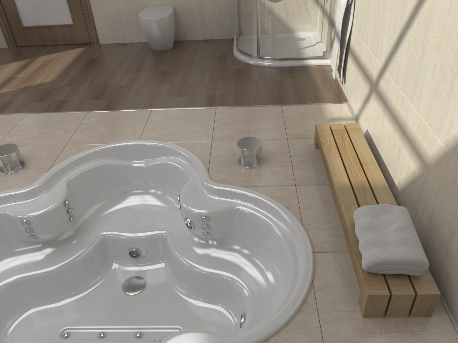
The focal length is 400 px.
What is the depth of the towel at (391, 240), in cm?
160.5
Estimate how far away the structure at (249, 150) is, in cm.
239.1
